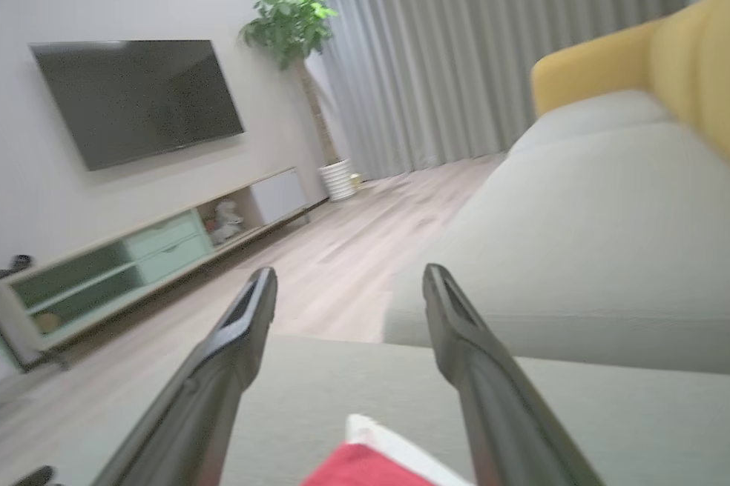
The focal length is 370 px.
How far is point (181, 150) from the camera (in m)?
2.659
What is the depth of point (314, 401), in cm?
37.2
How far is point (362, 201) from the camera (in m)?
3.355
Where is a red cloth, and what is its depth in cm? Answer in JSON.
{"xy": [356, 466], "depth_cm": 20.1}
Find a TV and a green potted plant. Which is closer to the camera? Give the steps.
TV: at (139, 90), depth ≈ 237.9 cm
Green potted plant: at (287, 31), depth ≈ 321.9 cm
Comparison: 237.9 < 321.9
Closer: TV
